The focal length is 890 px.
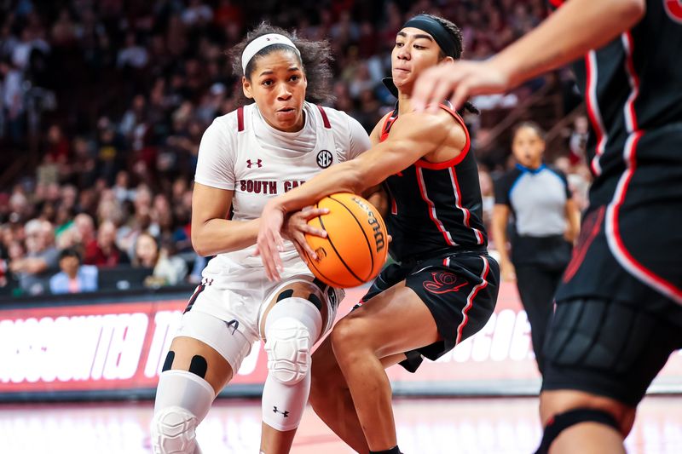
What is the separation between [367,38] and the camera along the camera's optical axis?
14875 mm

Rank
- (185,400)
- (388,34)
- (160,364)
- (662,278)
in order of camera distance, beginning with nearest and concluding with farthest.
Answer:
(662,278)
(185,400)
(160,364)
(388,34)

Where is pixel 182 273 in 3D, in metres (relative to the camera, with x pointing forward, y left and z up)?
(9.36, 1.68, -0.49)

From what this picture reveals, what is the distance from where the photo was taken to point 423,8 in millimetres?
14102

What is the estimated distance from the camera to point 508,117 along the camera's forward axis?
40.4 ft

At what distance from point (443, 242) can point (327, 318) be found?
0.60m

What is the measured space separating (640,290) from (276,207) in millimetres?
1576

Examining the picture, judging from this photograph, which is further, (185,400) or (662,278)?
(185,400)

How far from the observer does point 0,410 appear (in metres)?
7.98

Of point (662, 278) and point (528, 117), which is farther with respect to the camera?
point (528, 117)

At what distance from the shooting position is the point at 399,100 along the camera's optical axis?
3977 mm

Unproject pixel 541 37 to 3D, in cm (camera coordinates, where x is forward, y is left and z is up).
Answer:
(190, -43, 41)

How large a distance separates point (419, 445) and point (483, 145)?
280 inches

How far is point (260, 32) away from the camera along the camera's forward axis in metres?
4.02

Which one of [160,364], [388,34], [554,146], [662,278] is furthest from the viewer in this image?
[388,34]

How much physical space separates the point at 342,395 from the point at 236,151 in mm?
1156

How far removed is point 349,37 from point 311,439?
412 inches

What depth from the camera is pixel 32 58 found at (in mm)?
17156

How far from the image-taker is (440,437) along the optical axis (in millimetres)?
5703

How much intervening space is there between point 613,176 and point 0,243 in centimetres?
1107

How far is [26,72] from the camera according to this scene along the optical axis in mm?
17203

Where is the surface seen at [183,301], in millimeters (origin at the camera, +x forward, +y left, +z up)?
(7973, 1412, -666)

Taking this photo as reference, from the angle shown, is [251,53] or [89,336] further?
[89,336]
